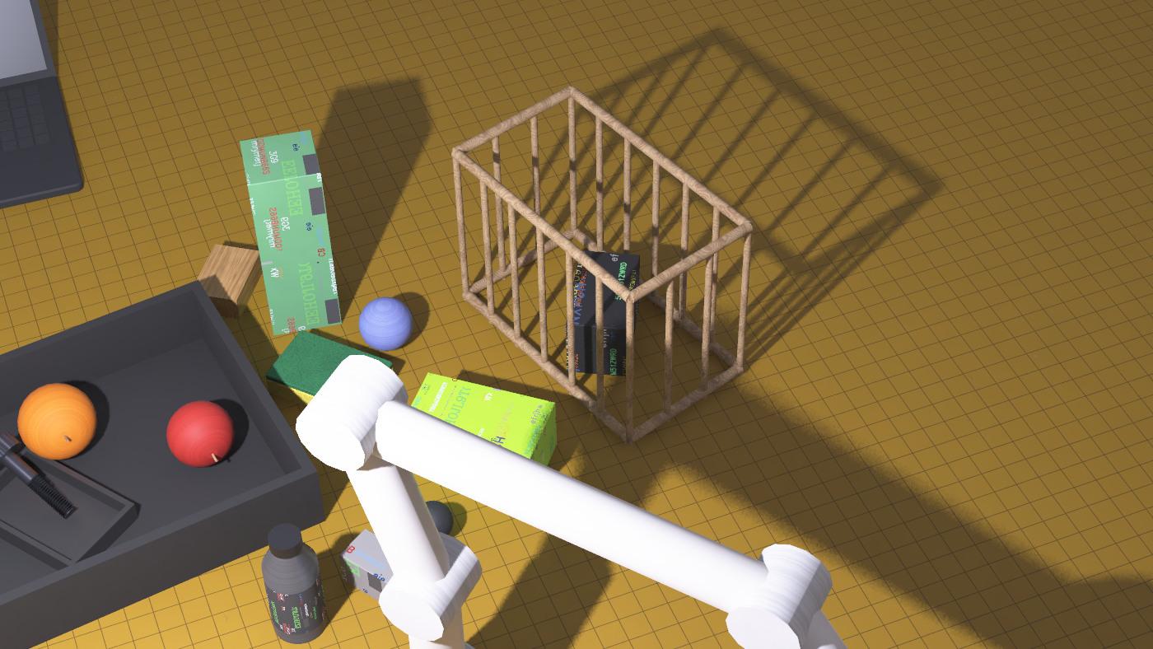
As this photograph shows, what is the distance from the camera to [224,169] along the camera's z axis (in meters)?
2.34

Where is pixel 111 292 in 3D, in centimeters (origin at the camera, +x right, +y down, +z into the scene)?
(-50.5, -3.4, 220.5)

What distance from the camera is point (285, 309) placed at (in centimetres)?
213.2

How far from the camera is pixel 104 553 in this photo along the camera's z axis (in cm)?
186.2

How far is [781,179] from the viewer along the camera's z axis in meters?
2.32

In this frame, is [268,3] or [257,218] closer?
[257,218]

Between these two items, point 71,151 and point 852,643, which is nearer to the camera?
point 852,643

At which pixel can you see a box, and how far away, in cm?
(613, 313), 207.3 cm

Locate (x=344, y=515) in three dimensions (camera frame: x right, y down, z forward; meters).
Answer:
(-0.227, 0.187, 1.985)

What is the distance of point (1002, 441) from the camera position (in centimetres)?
203.9

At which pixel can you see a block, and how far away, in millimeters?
[231,278], 2177 millimeters

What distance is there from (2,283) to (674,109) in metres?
0.80

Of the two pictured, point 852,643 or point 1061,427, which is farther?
point 1061,427

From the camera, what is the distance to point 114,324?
6.812 ft

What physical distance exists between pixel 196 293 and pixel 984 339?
825 millimetres

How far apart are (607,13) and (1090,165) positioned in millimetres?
626

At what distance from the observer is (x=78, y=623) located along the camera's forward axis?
74.52 inches

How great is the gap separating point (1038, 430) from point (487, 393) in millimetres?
558

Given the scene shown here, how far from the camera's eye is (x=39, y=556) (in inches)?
76.42
